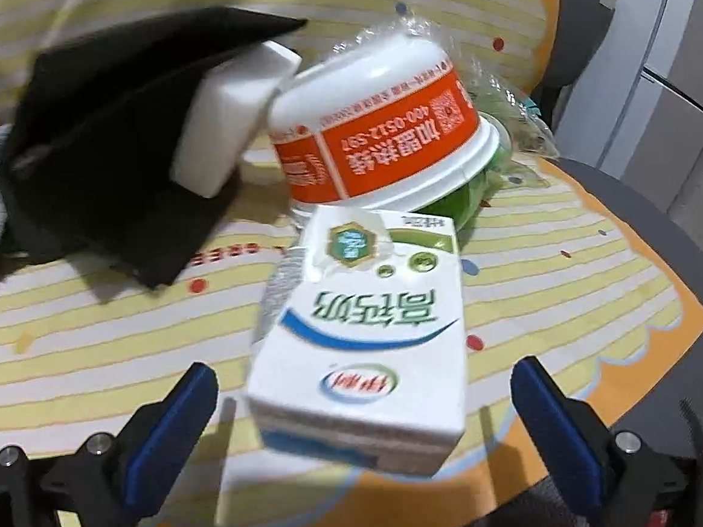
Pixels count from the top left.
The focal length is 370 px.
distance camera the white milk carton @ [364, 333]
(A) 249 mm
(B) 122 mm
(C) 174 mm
B
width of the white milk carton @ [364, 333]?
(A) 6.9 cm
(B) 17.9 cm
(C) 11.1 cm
A
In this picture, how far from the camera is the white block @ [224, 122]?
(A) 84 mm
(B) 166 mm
B
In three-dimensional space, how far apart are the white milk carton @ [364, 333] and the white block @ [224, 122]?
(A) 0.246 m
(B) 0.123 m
B
